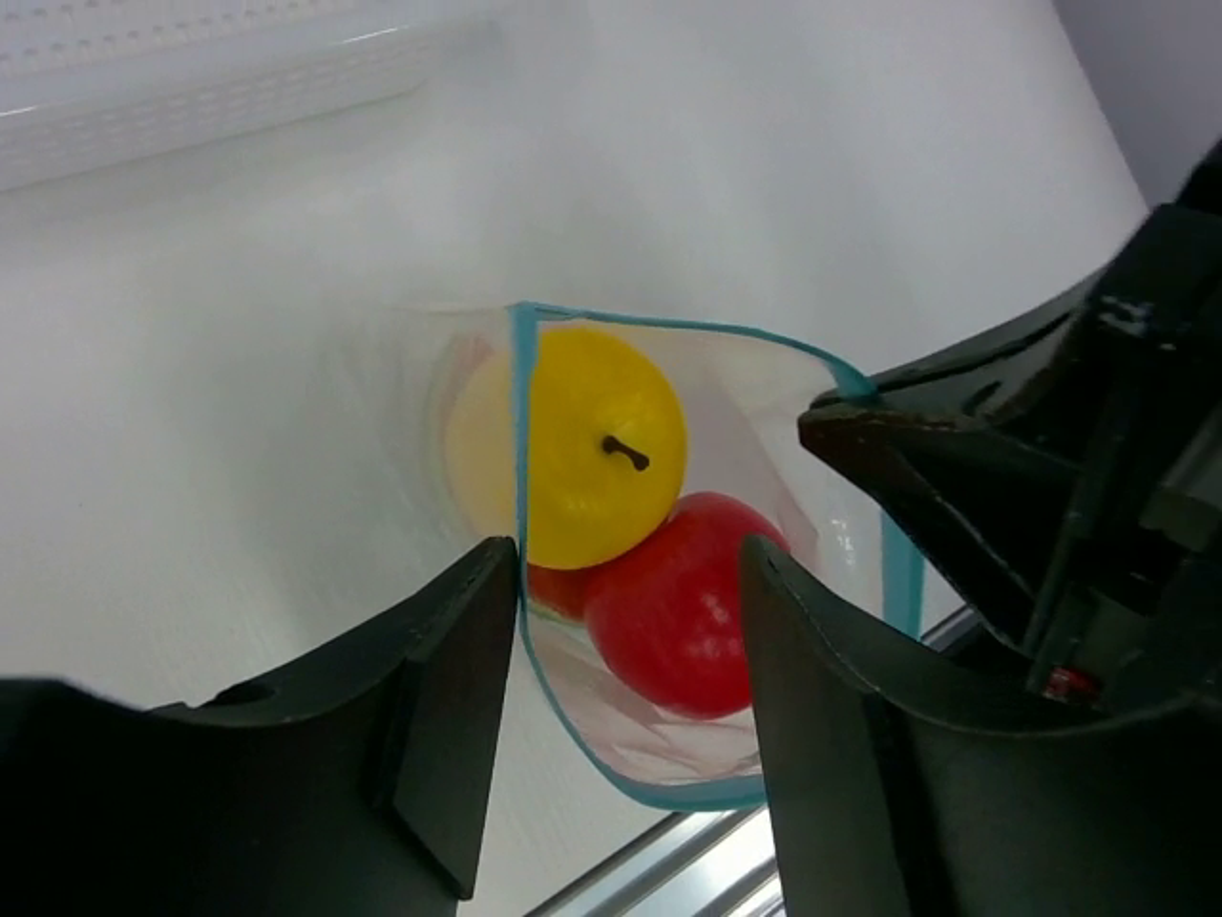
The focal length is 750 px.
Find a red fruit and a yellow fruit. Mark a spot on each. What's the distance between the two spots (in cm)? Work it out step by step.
Red fruit: pixel (663, 606), depth ~ 23.8 cm
Yellow fruit: pixel (608, 434), depth ~ 22.6 cm
Difference across the image ~ 5.7 cm
Depth difference = 23.8 - 22.6 = 1.2 cm
Straight-line distance = sqrt(difference across the image**2 + depth difference**2) = sqrt(5.7**2 + 1.2**2) = 5.8 cm
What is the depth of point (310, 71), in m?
0.274
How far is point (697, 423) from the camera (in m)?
0.371
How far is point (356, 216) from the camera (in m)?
0.332
